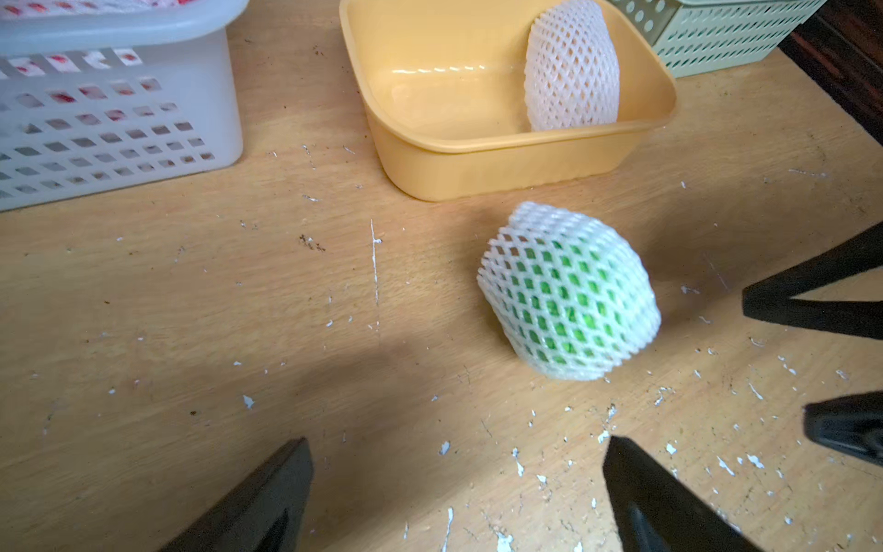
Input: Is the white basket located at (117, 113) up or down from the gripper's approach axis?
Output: Shift up.
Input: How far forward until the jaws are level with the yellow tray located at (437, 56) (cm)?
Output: About 26.2 centimeters along the axis.
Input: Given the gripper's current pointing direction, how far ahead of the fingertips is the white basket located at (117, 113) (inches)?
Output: 4.0 inches forward.
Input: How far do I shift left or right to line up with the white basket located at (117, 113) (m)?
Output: Estimate: 0.158 meters to the left.
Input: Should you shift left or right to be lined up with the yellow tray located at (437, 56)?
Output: Left, as far as I can tell.
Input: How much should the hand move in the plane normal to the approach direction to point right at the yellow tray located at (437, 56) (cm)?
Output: It's 1.3 centimeters to the left and 12.9 centimeters up in the gripper's frame.
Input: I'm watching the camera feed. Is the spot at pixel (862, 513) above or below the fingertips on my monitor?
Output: The spot at pixel (862, 513) appears below the fingertips in the photo.
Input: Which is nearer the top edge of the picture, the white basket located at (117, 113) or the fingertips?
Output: The white basket located at (117, 113) is nearer the top of the picture than the fingertips.
